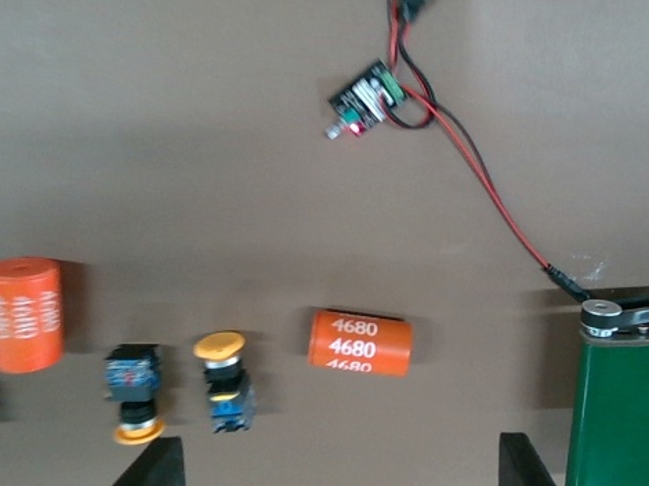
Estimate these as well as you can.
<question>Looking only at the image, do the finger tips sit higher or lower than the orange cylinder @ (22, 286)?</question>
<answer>lower</answer>
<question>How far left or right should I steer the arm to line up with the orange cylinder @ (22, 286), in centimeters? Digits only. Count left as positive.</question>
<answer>25.7</answer>
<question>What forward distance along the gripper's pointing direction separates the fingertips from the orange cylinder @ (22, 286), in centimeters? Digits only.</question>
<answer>23.5</answer>
